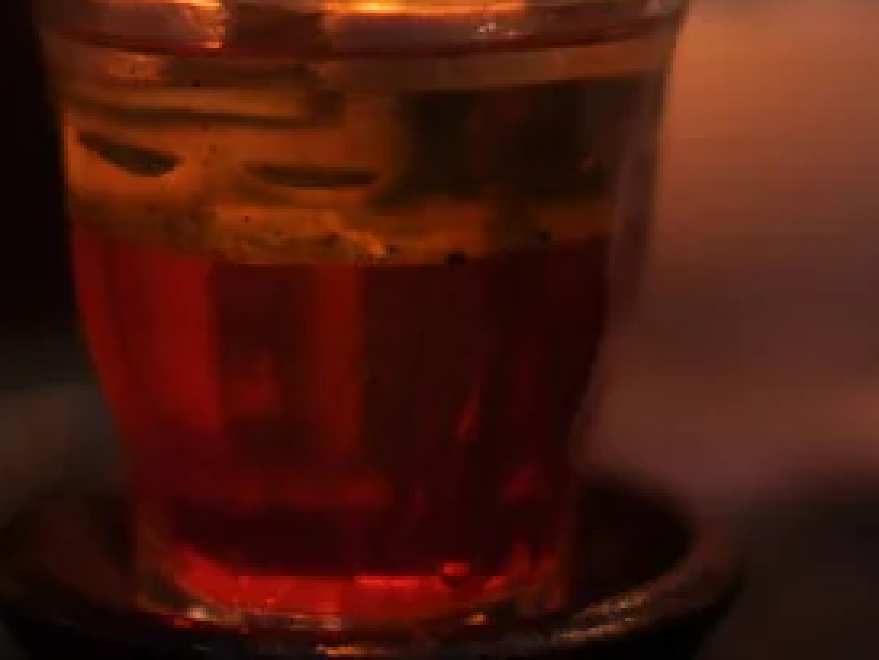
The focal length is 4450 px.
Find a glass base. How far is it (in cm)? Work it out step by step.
Pixel: (342, 594)
Edge pixels: (140, 587), (561, 600)
Apparent size = sqrt((561 - 140)^2 + (600 - 587)^2) = 421 px
True size ≈ 3.9 cm
Distance = focal length * true size / apparent size = 4450 * 3.9 / 421 = 41.2 cm
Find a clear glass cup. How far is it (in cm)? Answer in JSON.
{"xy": [352, 230], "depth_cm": 39.6}
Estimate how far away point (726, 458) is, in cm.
52.2
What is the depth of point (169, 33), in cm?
39.8
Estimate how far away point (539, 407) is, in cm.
40.8
